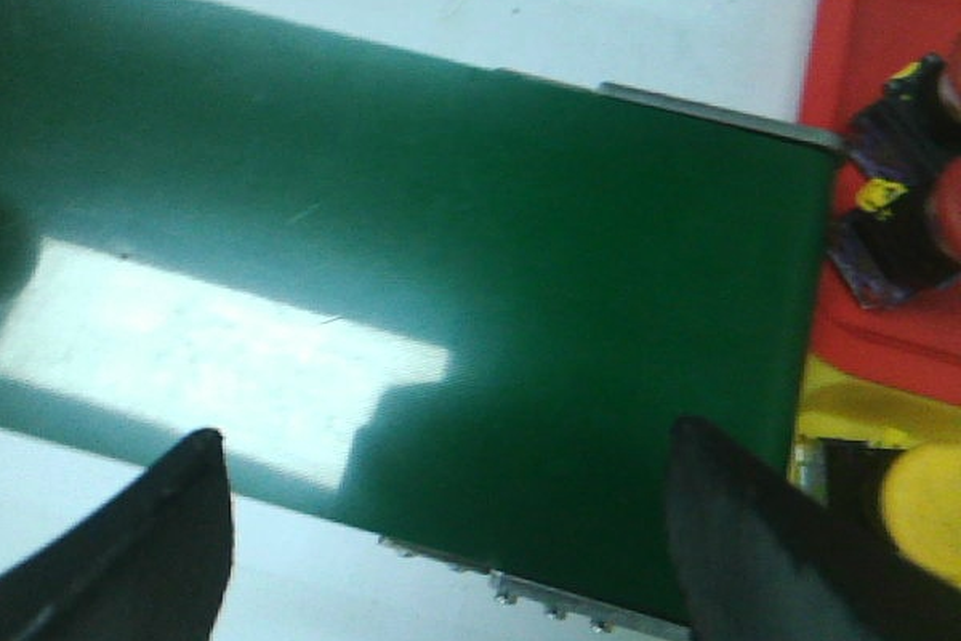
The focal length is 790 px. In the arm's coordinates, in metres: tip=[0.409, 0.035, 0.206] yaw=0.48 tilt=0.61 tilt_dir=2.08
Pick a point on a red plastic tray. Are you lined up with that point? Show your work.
Red plastic tray: at (891, 5)
Going straight down, the gripper lands at: (470, 479)
Offset right in the picture ~ 0.179 m
Offset up in the picture ~ 0.185 m
Picture right, in the arm's axes = (cos(yaw), sin(yaw)) = (cos(0.48), sin(0.48)) = (0.887, 0.462)
Picture up, in the arm's axes = (-sin(yaw), cos(yaw)) = (-0.462, 0.887)
Move = offset right * picture right + offset up * picture up = 0.179 * (0.887, 0.462) + 0.185 * (-0.462, 0.887) = (0.073, 0.247) m
Target = tip + move = (0.409, 0.035) + (0.073, 0.247) = (0.482, 0.282) m
Distance to move = sqrt(0.073**2 + 0.247**2) = 0.258 m
Lined up (within 0.02 m)? 0.258 >= 0.02, so no
